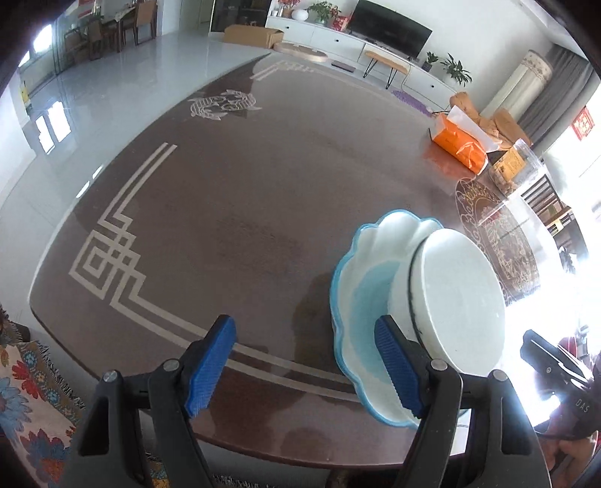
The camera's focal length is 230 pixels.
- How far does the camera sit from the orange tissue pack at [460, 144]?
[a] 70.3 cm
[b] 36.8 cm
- b
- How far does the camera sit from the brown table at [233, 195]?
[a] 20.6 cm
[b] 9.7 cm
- a
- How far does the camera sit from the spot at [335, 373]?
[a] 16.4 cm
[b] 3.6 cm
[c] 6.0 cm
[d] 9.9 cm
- a
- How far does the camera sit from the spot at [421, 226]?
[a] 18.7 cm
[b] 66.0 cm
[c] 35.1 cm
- a
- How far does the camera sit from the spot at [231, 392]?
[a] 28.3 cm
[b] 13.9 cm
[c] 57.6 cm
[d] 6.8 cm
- b
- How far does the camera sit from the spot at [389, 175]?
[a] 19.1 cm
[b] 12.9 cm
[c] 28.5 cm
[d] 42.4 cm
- c
